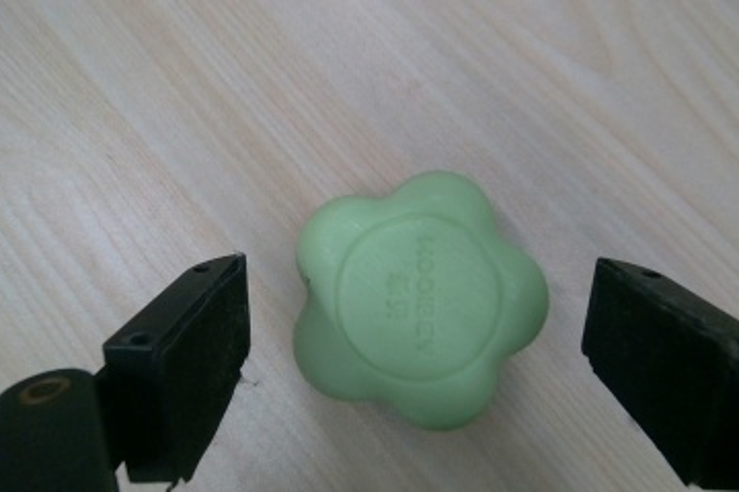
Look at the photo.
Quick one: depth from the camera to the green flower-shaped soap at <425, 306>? ~10.6 cm.
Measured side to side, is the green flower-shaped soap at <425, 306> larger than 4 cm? Yes.
